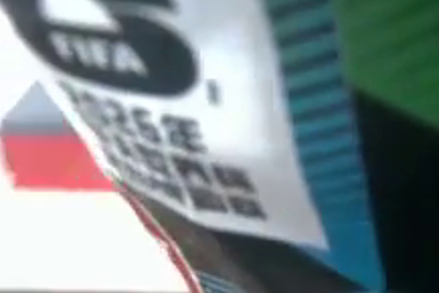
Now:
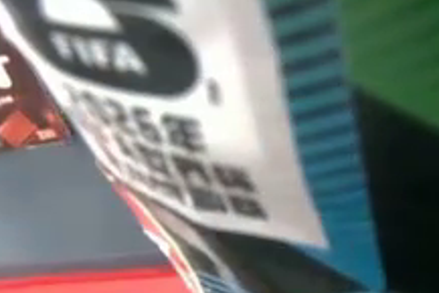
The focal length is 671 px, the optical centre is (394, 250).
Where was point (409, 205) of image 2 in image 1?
on the gripper
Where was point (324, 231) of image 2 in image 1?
on the gripper
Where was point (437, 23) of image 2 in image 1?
on the gripper
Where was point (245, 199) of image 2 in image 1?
on the gripper
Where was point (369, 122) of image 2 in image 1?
on the gripper
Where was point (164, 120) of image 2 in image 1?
on the gripper
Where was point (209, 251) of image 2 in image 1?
on the gripper
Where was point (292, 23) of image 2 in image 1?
on the gripper
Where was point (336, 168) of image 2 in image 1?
on the gripper
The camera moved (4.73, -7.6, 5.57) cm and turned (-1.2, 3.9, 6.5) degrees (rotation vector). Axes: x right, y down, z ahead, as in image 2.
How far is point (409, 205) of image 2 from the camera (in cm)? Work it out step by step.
Same point in image 1: it moves with the camera, so can't triangulate
Estimated depth ≈ 3.9 cm
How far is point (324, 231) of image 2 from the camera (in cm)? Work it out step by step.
Same point in image 1: it moves with the camera, so can't triangulate
Estimated depth ≈ 4.1 cm
